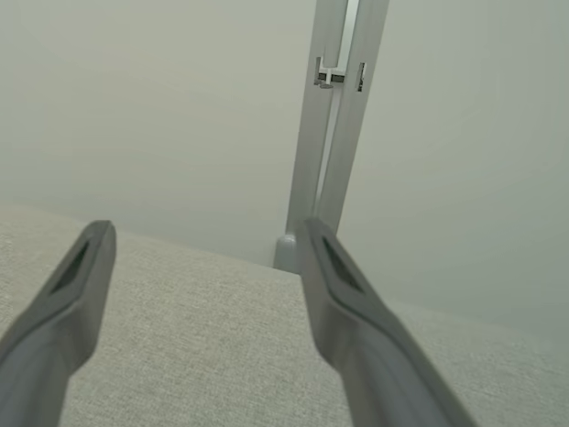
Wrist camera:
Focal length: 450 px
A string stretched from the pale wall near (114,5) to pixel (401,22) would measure 0.380 m.
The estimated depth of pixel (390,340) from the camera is 0.081 m.
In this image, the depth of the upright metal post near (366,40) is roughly 0.563 m.
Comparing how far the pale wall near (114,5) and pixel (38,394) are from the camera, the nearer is pixel (38,394).
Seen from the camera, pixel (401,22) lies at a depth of 0.545 m.
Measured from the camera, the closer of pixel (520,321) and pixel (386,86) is pixel (386,86).
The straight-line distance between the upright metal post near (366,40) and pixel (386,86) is 0.060 m.
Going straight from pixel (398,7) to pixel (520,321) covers 0.441 m.
